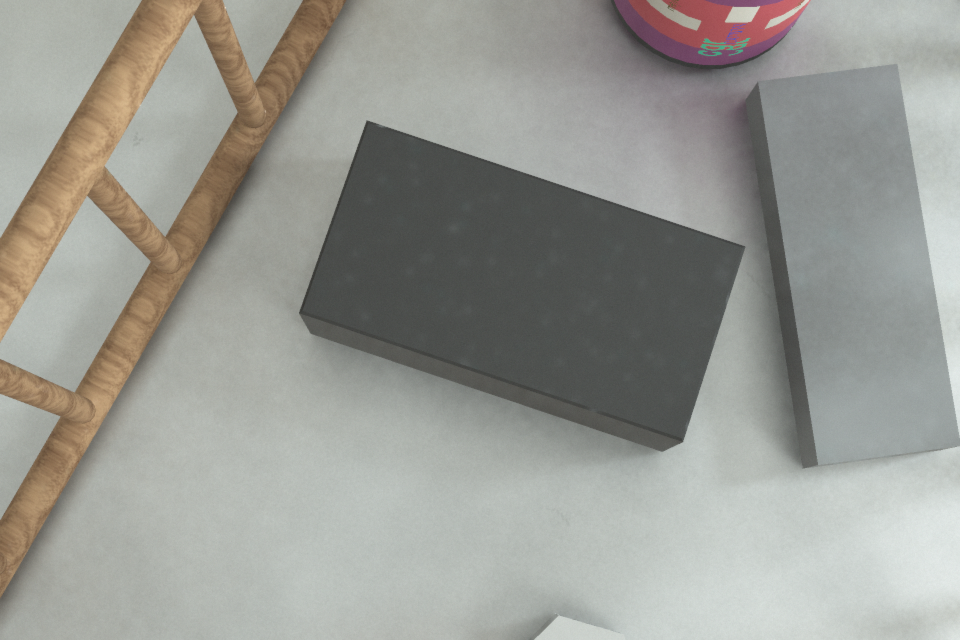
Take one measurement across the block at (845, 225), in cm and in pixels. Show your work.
Real span ≈ 10.9 cm
Opposite edges: (822, 73), (881, 457)
Apparent span = √((881 − 822)² + (457 − 73)²) = 389 px
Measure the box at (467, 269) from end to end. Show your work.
Real span ≈ 10.6 cm
Opposite edges: (330, 224), (711, 351)
Apparent span = √((711 − 330)² + (351 − 224)²) = 402 px
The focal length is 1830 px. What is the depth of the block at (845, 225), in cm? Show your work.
Distance from the camera = focal length × real span / apparent span = 1830 × 10.9 / 389 = 51.3 cm
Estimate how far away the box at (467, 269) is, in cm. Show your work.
Distance from the camera = focal length × real span / apparent span = 1830 × 10.6 / 402 = 48.3 cm
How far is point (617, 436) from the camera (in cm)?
52.1
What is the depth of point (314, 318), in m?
0.479
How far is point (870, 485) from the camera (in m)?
0.523
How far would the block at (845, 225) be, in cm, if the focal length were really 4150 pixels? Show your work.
Distance from the camera = focal length × real span / apparent span = 4150 × 10.9 / 389 = 116.3 cm
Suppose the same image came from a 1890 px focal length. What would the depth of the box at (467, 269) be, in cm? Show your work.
Distance from the camera = focal length × real span / apparent span = 1890 × 10.6 / 402 = 49.8 cm
